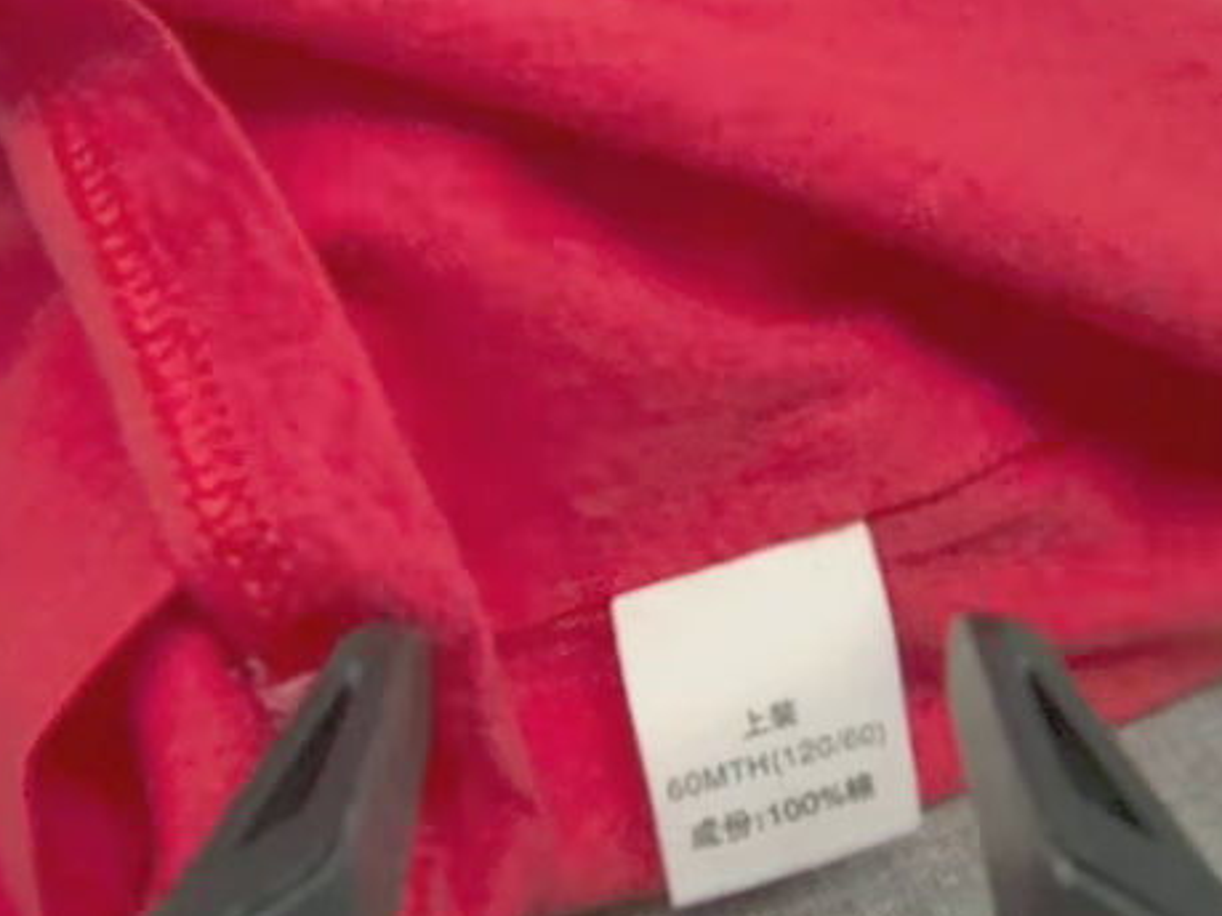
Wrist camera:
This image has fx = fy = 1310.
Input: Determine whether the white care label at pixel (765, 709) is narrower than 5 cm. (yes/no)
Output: yes
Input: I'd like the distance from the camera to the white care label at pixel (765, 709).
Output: About 11.8 cm.
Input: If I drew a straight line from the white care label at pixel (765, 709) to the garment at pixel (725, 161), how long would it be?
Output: That's roughly 4.8 cm.
